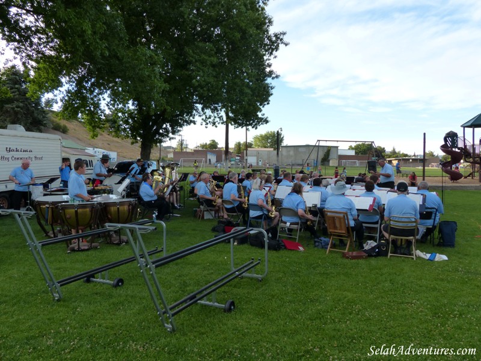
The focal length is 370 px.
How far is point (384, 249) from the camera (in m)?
6.867
